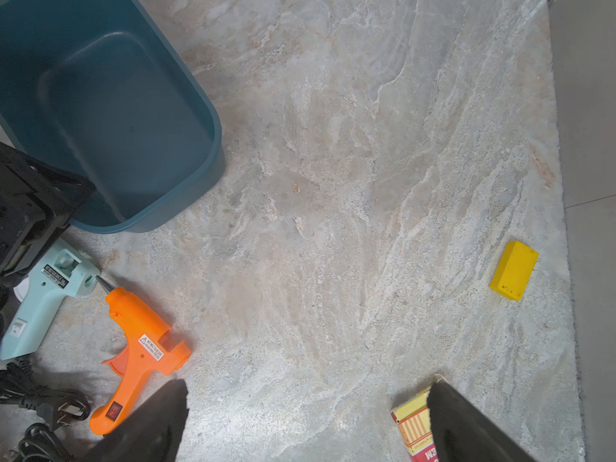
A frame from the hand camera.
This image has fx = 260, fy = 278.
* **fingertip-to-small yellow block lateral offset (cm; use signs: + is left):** -25.0
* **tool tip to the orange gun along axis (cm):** 12.9
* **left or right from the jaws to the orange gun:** left
